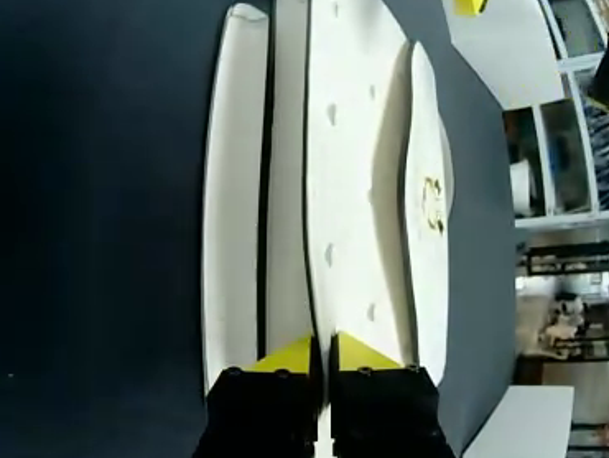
When the spot at (576, 99) and the spot at (362, 43) are compared by distance to the camera, the closer is the spot at (362, 43).
The distance of the spot at (185, 366) from the spot at (522, 208) is about 2.44 meters.
The distance between the camera and the spot at (410, 238) comes out to 0.14 meters.
